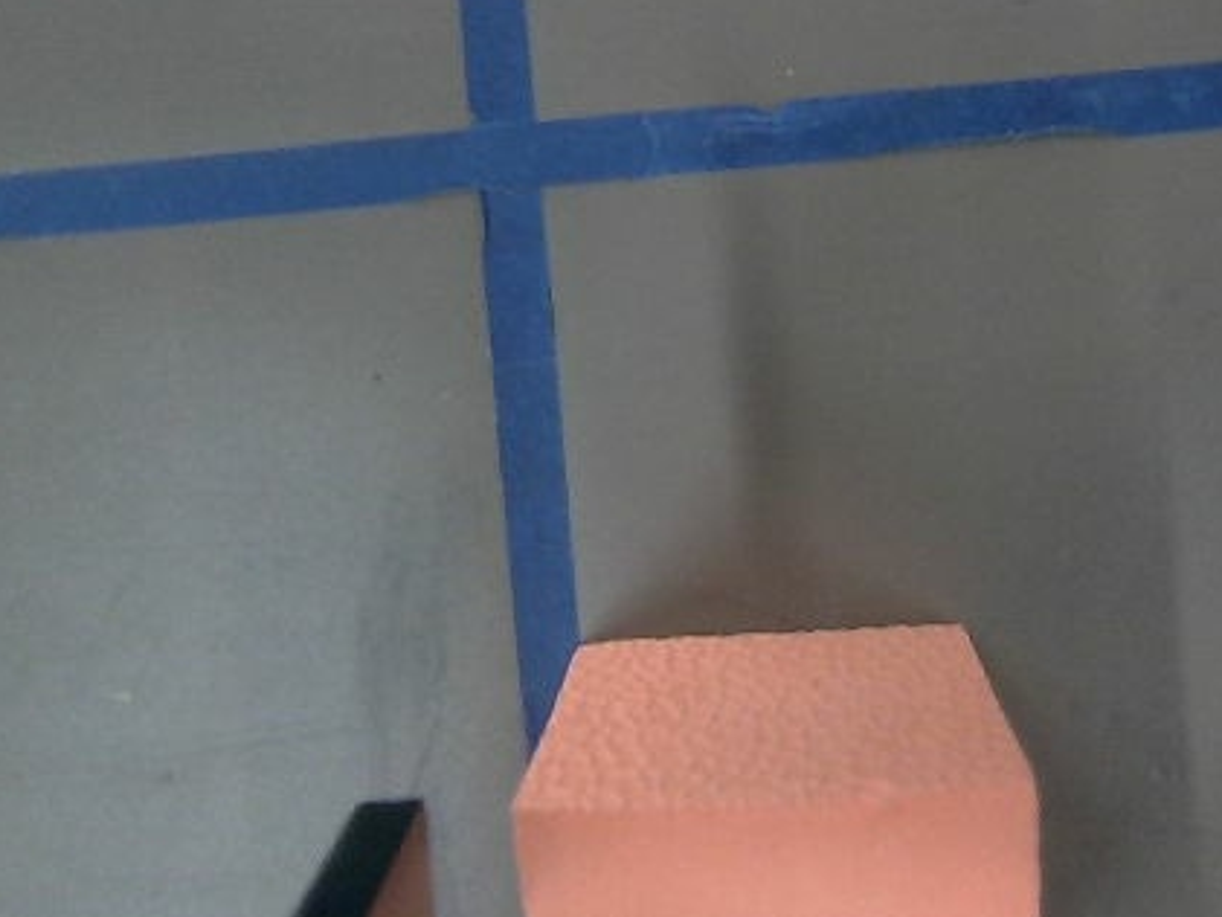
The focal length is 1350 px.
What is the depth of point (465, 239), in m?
0.206
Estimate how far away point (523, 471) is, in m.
0.208
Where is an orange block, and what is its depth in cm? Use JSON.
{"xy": [773, 828], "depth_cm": 15.5}
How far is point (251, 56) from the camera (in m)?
0.204
